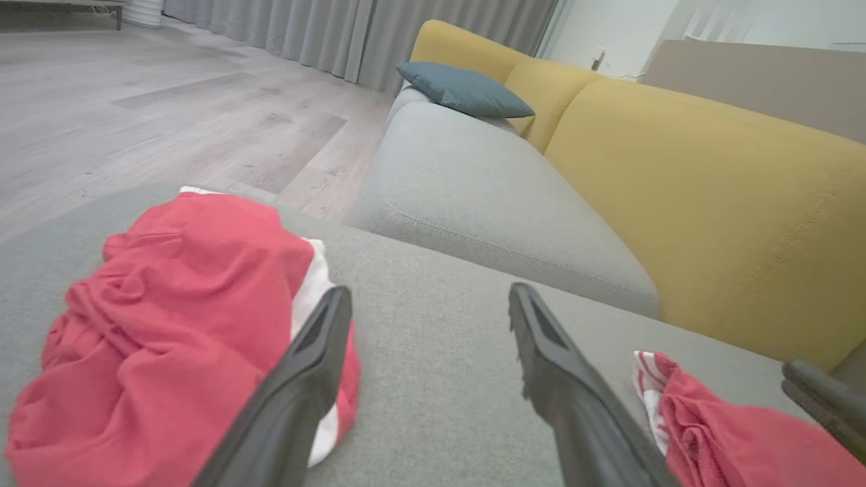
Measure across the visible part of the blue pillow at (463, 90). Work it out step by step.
Physical span ≈ 64.5 cm
Edge pixels: (397, 68), (535, 114)
Apparent span = √((535 - 397)² + (114 - 68)²) = 145 px
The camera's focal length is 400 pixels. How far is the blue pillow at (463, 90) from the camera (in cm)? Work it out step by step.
Distance = focal length × physical span / apparent span = 400 × 64.5 / 145 = 177.9 cm
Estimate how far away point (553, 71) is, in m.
1.832
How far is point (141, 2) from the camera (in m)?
2.513
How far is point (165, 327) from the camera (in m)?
0.183
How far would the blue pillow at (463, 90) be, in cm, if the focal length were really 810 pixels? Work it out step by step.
Distance = focal length × physical span / apparent span = 810 × 64.5 / 145 = 360.3 cm
